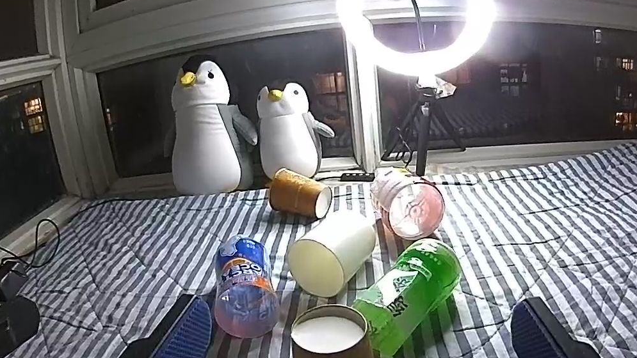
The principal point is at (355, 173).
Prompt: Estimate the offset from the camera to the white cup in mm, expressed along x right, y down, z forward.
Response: (-30, 71, 417)

